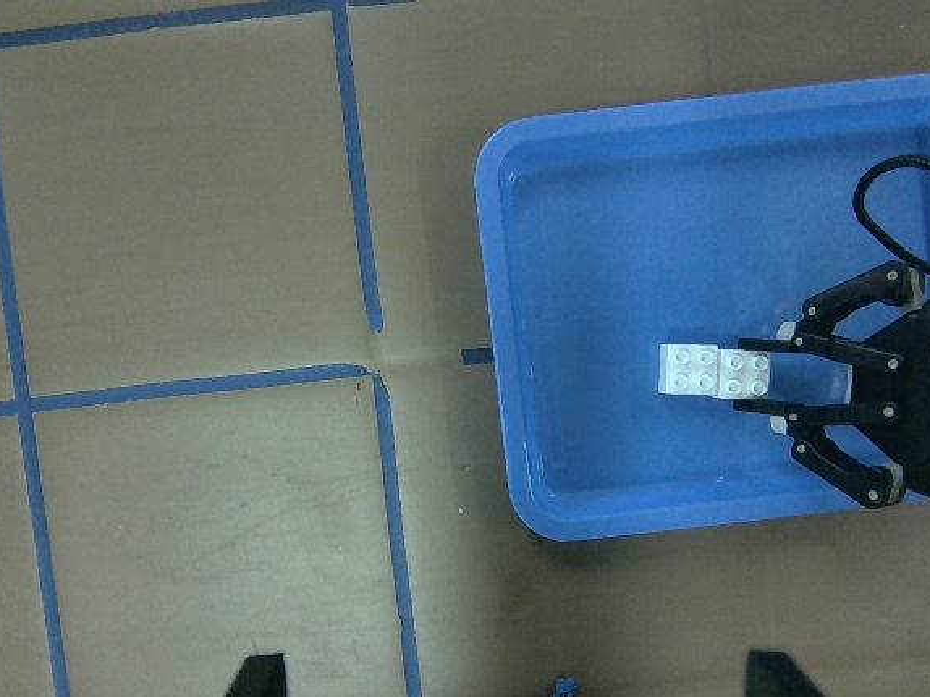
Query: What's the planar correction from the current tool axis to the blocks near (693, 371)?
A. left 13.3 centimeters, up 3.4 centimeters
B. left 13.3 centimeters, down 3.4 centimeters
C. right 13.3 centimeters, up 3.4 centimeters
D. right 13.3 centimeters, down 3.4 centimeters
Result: C. right 13.3 centimeters, up 3.4 centimeters
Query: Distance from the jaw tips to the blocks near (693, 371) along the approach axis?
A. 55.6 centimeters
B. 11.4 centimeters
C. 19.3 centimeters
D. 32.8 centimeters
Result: D. 32.8 centimeters
